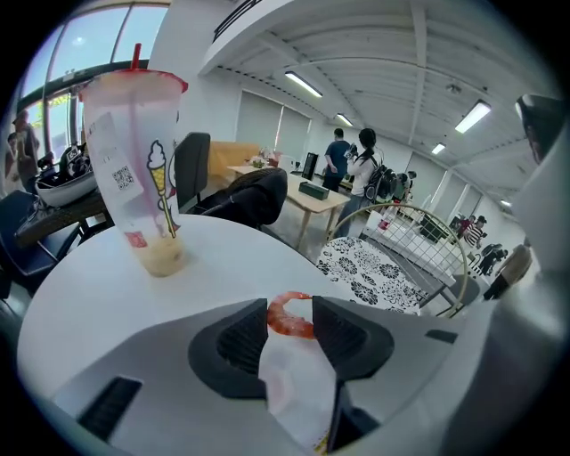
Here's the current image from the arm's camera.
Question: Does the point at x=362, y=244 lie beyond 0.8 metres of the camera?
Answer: no

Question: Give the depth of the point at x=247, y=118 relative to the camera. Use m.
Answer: 2.963 metres

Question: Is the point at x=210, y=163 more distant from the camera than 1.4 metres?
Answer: yes

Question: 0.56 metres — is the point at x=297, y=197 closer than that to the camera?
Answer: no

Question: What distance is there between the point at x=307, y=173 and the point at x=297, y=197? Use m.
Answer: 4.176 metres

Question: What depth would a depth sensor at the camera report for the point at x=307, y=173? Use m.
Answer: 4.734 metres

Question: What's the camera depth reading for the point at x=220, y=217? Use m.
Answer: 0.405 metres

